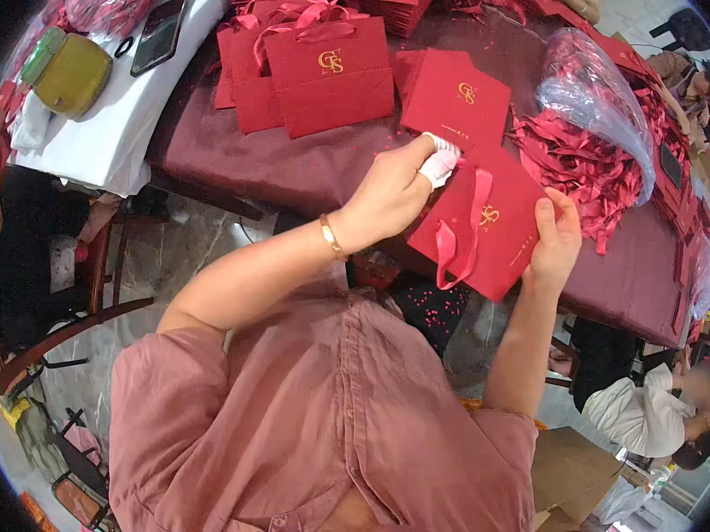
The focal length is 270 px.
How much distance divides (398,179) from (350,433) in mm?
234

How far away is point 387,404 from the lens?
277mm

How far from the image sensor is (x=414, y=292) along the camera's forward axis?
544mm

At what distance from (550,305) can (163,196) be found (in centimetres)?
134.8

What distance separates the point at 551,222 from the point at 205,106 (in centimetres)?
45.0

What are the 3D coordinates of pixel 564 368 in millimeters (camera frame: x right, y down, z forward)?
(964, 481, 912)

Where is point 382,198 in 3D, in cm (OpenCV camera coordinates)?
(2.2, -5.7, 22.2)

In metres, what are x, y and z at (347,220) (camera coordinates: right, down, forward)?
(-0.006, -0.040, 0.237)

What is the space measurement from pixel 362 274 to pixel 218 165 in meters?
0.40

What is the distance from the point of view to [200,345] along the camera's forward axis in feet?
0.70

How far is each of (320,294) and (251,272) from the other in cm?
23.7

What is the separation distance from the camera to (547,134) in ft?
1.04

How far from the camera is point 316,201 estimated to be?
31.3 cm

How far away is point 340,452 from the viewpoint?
19.6cm

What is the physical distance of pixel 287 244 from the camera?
243 millimetres

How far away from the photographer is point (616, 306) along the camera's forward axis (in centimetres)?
35.7

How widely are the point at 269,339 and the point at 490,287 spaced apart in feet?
0.86

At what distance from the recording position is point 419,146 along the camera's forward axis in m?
0.23
